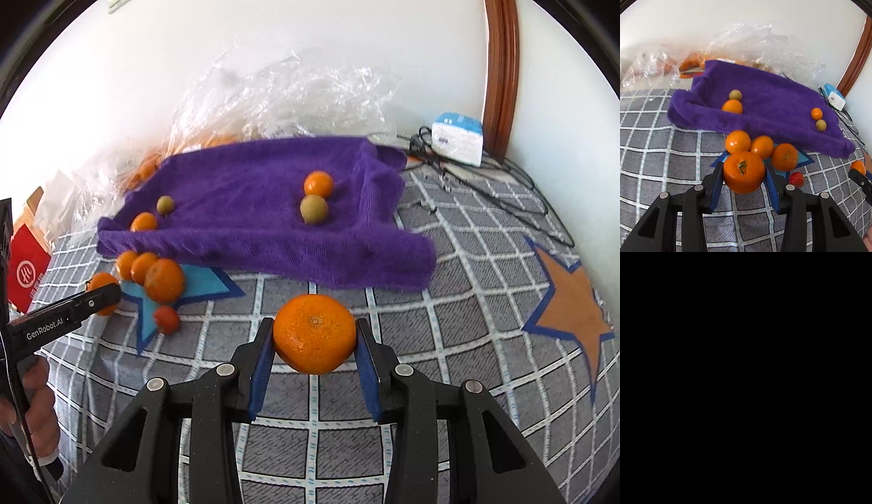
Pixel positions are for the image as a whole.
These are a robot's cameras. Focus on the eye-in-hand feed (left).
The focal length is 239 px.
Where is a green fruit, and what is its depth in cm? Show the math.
Position in the image: (313, 209)
Opposite edges: (299, 209), (328, 209)
Apparent span = 328 − 299 = 29 px
Actual span ≈ 2.7 cm
Distance = focal length × actual span ÷ apparent span = 239 × 2.7 ÷ 29 = 22.3 cm
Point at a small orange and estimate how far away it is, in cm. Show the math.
Position in the image: (318, 184)
Opposite edges: (303, 181), (334, 186)
Apparent span = √((334 − 303)² + (186 − 181)²) = 31 px
Actual span ≈ 3.1 cm
Distance = focal length × actual span ÷ apparent span = 239 × 3.1 ÷ 31 = 23.9 cm
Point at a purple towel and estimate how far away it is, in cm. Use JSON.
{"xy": [252, 240], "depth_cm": 17.9}
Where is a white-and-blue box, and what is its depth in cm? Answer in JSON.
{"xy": [457, 137], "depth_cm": 28.8}
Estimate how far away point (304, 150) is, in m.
0.309
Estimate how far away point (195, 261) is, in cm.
20.5
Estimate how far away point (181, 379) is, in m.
0.138
